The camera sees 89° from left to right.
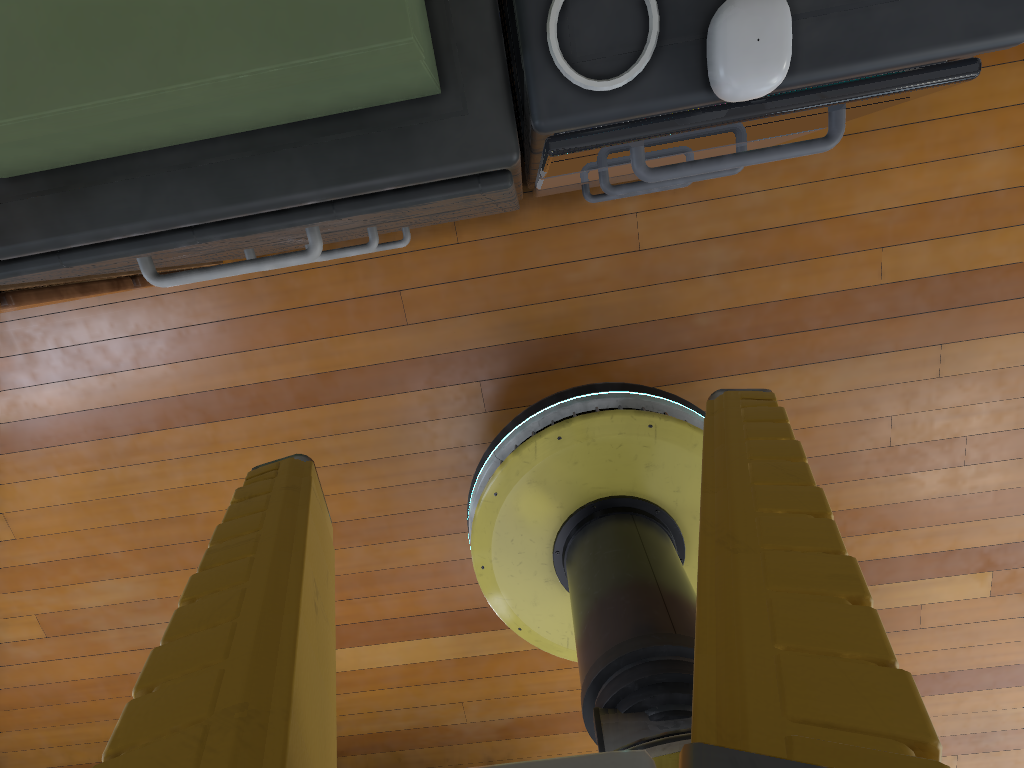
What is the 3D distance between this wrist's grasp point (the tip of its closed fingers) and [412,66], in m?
0.23

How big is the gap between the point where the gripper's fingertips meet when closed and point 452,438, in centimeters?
87.2

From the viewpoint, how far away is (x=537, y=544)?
781mm

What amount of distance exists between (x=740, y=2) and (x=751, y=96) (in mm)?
48

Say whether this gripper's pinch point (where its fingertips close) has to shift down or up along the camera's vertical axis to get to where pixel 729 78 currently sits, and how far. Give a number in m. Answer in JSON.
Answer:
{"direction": "up", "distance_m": 0.202}

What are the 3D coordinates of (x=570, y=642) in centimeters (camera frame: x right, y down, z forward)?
(9.4, 41.4, 83.2)

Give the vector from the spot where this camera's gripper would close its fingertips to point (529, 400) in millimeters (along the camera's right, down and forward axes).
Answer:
(34, 7, 833)

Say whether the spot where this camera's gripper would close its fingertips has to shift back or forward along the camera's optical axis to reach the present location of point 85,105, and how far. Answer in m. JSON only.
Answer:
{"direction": "forward", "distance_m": 0.074}

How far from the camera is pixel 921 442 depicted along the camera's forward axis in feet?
3.30

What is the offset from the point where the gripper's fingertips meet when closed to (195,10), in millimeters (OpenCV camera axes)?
(-139, -189, 61)

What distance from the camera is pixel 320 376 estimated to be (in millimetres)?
996

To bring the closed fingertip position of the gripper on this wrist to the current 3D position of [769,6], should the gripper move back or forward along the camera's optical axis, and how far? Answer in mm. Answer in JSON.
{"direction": "forward", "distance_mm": 122}

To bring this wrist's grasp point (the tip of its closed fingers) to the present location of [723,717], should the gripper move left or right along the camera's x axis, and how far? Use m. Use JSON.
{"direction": "right", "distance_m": 0.024}

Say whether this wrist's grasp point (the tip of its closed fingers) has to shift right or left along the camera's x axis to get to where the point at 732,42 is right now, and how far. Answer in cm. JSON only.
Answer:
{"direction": "right", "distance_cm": 12.5}

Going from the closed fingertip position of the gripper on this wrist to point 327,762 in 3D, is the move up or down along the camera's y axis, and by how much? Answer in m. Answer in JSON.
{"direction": "down", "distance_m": 0.036}

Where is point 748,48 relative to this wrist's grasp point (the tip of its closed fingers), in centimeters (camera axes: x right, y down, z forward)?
(13.4, -21.5, 12.7)

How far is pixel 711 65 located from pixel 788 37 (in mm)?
41

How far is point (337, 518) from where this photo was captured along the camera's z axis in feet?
3.56

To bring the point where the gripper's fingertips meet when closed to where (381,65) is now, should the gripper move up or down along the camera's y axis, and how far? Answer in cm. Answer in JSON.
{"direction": "up", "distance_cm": 18.1}

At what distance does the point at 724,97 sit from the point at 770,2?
0.160 feet
